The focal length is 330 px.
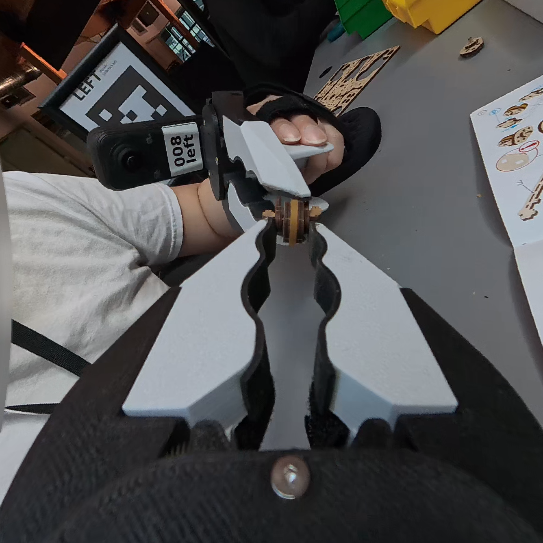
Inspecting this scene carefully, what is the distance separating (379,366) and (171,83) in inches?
35.07

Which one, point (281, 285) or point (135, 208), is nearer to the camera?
point (281, 285)

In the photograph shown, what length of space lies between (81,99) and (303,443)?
2.725ft

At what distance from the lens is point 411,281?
207 millimetres

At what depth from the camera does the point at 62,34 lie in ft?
15.021

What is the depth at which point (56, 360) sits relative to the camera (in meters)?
0.301

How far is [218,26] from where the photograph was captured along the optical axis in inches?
37.82

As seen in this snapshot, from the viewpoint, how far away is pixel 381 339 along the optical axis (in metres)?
0.077

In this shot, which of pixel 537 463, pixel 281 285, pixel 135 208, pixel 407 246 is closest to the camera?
pixel 537 463

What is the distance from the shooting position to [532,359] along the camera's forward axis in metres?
0.138

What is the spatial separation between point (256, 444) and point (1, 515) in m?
0.184

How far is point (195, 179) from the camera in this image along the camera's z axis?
34.90 inches

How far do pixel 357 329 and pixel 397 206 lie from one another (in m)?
0.208

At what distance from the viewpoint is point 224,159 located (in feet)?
0.774

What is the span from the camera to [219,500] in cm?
5.1

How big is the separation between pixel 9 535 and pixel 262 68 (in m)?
1.124

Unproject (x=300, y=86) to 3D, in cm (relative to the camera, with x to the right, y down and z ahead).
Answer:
(9.3, -56.7, 96.1)

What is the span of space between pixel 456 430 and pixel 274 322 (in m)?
0.232

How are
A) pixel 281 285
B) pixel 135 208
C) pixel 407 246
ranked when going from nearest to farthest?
pixel 407 246 < pixel 281 285 < pixel 135 208

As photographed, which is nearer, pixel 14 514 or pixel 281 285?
pixel 14 514

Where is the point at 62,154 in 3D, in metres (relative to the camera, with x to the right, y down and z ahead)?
(-3.114, -1.787, 5.089)

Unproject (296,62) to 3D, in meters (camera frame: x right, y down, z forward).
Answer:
(0.078, -0.620, 0.925)
